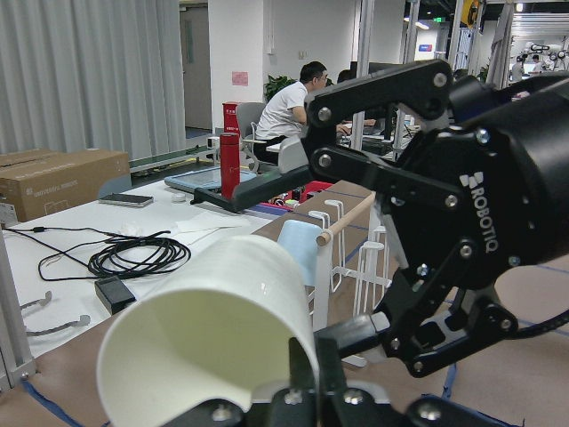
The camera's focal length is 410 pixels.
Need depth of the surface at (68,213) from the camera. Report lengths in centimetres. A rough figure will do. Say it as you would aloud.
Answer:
One hundred twenty-four centimetres.
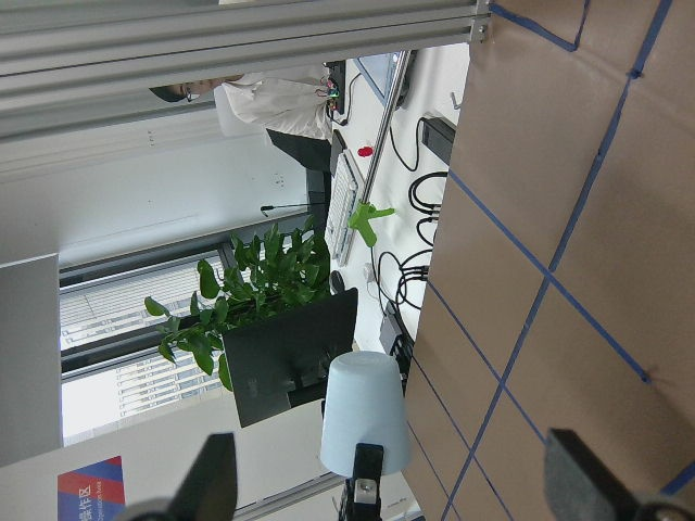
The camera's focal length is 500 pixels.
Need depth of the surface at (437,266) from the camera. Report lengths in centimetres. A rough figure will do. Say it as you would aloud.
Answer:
Eighty-nine centimetres.
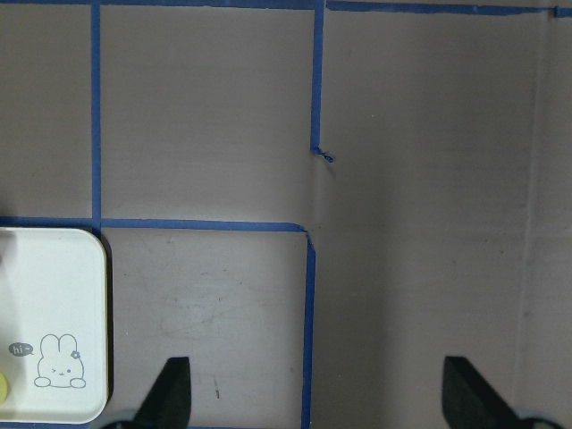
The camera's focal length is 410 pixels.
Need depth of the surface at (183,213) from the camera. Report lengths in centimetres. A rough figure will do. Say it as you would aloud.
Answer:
Forty-six centimetres.
